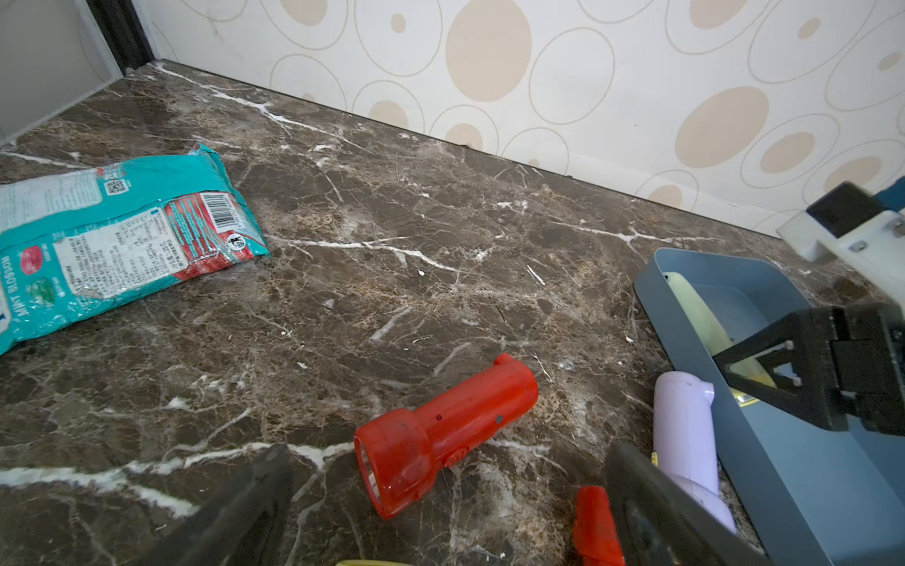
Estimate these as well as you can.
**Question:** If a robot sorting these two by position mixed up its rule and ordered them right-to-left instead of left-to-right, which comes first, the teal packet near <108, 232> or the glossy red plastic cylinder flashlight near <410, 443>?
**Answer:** the glossy red plastic cylinder flashlight

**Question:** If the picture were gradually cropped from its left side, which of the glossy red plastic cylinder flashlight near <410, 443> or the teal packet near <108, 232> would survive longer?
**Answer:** the glossy red plastic cylinder flashlight

